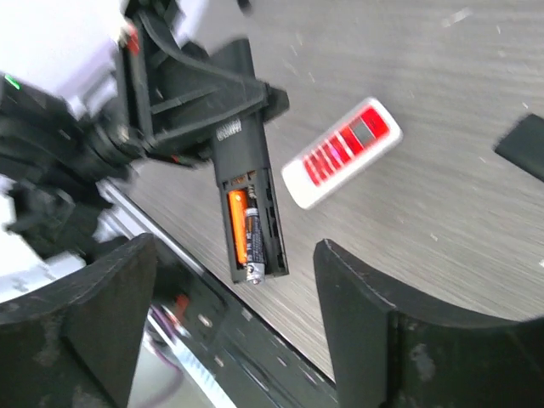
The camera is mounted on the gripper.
Depth of the orange battery at (237, 225) from the viewer in inches? Tell me briefly.
Looks like 8.4 in.
Depth comparison between the black remote at (245, 153) and the white remote at (341, 151): which is farther? Answer in a sentence.
I think the white remote.
How far back from the lens is the dark battery at (254, 242) in inches? Tell me briefly.
Somewhere near 8.0 in.
Checking: how far is the surface at (77, 164) from my camera right now in inches? Tell me briefly.
About 11.4 in.
Where along the depth axis is the surface at (225, 27), counting from the camera in inches? Tell me briefly.
Roughly 23.2 in.
The surface at (231, 376) or the surface at (356, 288): which one is farther away from the camera? Tell me briefly.
The surface at (231, 376), I'd say.
I need the actual distance from the surface at (231, 376) to the orange battery at (237, 225), not the on-screen one. Report lengths in inches. Answer in a sentence.
That's roughly 12.0 in.
How far do you reckon the surface at (348, 19) is from the dark battery at (254, 242) in inches? Tell me briefly.
About 14.1 in, straight-line.
